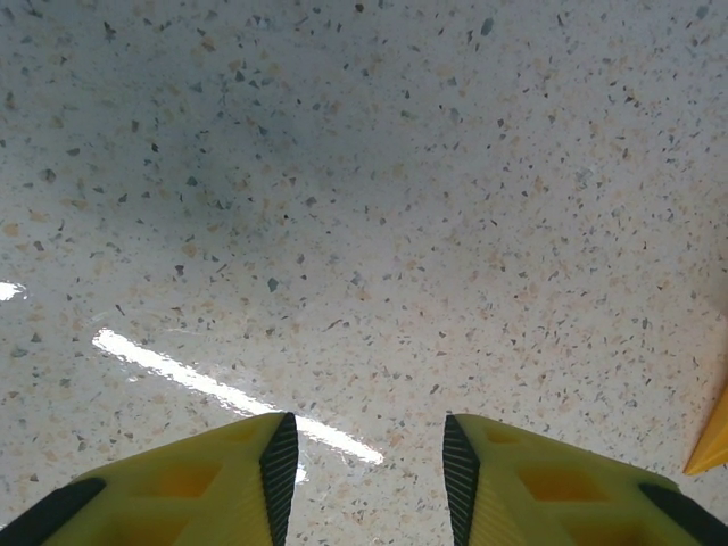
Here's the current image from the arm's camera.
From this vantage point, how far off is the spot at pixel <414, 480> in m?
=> 0.175 m
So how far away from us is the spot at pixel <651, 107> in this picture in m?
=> 0.161 m
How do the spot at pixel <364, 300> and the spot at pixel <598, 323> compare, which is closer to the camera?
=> the spot at pixel <364, 300>
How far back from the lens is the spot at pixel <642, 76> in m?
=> 0.157 m
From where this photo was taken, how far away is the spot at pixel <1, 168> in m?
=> 0.115 m
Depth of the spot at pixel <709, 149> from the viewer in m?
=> 0.173 m
